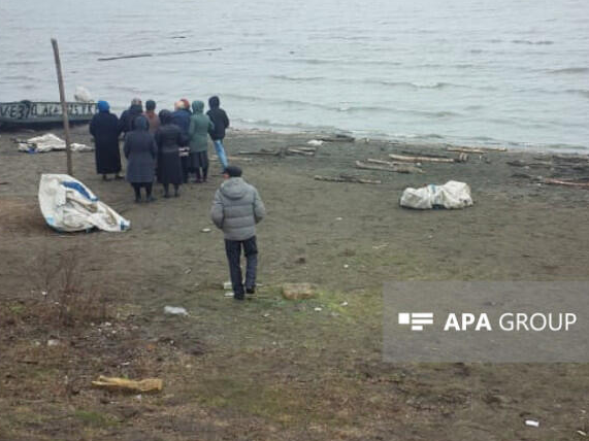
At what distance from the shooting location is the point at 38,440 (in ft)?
21.4

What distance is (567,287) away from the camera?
11.6 m

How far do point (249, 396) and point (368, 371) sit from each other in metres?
1.36

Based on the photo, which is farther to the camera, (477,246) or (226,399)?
(477,246)

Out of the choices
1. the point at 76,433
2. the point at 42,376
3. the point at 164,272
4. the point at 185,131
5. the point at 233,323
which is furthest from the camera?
the point at 185,131

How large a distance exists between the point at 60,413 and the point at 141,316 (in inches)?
114

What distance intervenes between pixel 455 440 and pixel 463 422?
16.3 inches

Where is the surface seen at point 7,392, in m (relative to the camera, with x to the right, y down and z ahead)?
(-2.33, 1.39, 7.56)

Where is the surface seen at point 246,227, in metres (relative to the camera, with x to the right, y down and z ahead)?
(-0.54, 0.07, 10.41)

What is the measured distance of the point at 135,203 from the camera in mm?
16093

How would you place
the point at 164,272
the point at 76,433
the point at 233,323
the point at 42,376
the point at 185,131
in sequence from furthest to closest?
the point at 185,131
the point at 164,272
the point at 233,323
the point at 42,376
the point at 76,433

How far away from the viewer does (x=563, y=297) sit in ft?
36.9

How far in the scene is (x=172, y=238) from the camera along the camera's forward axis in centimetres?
1366

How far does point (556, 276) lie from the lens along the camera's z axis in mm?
12215

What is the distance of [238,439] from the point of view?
690 cm

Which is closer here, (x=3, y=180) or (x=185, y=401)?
(x=185, y=401)

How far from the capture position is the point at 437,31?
6974cm

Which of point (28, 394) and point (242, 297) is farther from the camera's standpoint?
point (242, 297)

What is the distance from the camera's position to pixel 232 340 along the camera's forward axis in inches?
368

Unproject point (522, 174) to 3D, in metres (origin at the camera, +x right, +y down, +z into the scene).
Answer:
(4.95, -1.00, 20.42)

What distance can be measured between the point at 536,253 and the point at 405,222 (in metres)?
2.51

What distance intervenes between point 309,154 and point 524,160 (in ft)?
17.2

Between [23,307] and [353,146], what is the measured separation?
1634 cm
